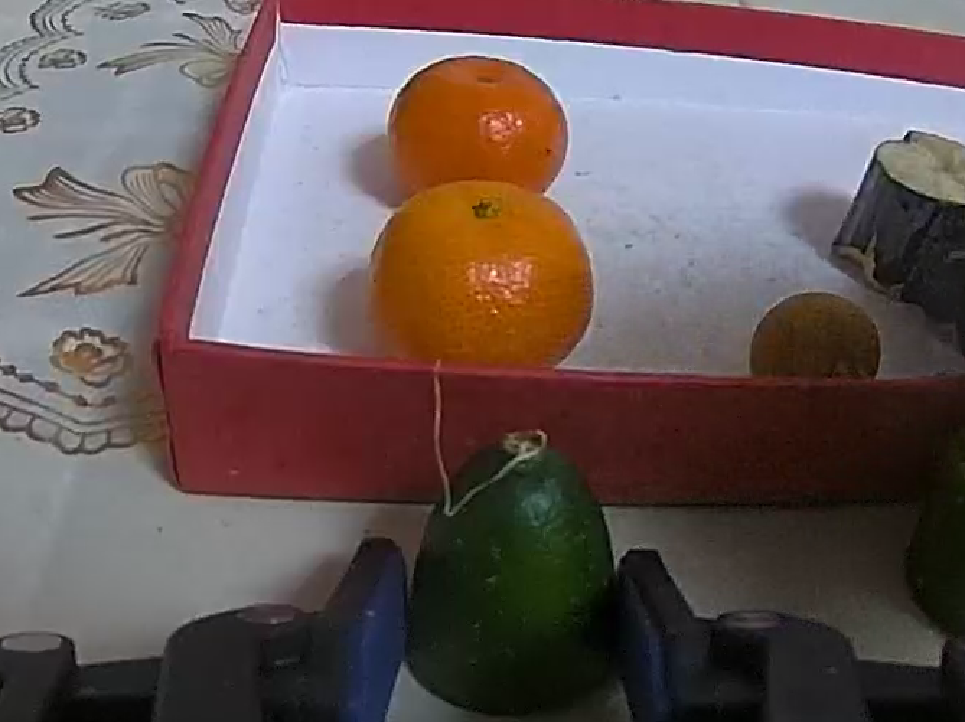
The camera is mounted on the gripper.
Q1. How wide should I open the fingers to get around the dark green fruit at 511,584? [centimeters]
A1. 2.8 cm

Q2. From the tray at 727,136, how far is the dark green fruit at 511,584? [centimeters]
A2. 22.1 cm

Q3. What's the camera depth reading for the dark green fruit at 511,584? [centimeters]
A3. 13.9 cm

